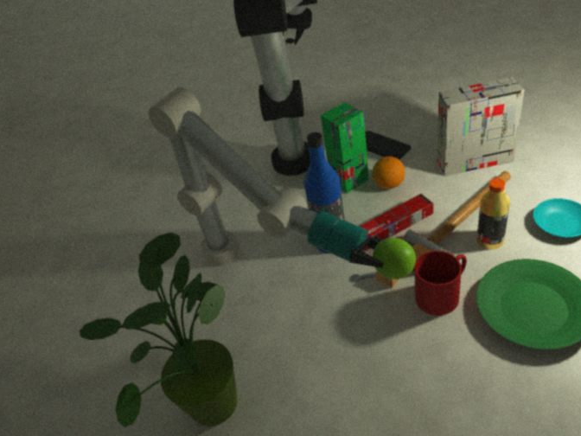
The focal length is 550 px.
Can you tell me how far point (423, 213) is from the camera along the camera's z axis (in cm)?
127.1

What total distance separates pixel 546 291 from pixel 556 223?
7.81 inches

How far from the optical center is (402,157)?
1.460 meters

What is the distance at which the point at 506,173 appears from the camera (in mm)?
1315

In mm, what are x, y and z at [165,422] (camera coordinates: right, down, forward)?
(-231, 378, 1021)

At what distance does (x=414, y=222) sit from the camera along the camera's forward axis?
1275 mm

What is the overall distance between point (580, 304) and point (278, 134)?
79.9 centimetres

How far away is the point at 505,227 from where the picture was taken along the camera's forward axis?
3.786 feet

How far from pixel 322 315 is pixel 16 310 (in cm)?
71.8

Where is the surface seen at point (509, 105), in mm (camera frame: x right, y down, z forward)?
(507, -261, 1258)

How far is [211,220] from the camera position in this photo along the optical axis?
3.972 feet

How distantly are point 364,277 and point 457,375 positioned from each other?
11.36 inches

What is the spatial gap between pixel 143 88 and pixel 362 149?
3.237 ft

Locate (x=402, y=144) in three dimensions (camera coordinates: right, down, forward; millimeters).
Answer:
(305, -202, 1490)

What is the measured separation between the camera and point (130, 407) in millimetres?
859

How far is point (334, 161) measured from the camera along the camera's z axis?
4.462 feet

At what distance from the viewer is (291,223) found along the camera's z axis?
99.8 cm

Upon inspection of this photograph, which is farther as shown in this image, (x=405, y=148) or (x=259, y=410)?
(x=405, y=148)

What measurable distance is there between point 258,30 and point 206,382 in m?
0.722

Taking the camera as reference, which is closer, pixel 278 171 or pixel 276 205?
pixel 276 205
